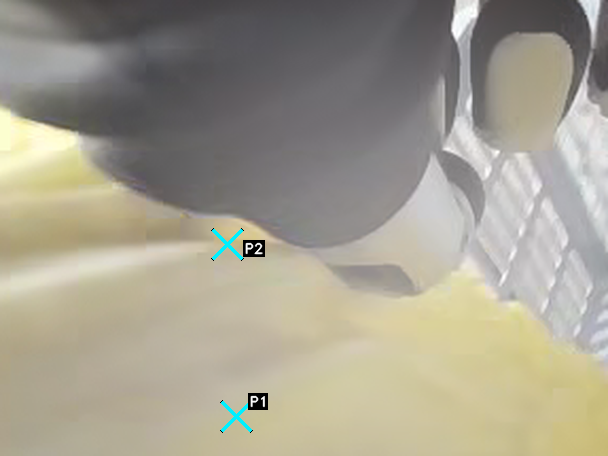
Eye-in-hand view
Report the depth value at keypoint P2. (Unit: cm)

Approximately 14.6 centimeters

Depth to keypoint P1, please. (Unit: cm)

Approximately 12.9 centimeters

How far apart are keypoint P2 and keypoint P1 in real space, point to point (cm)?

Approximately 3.6 centimeters

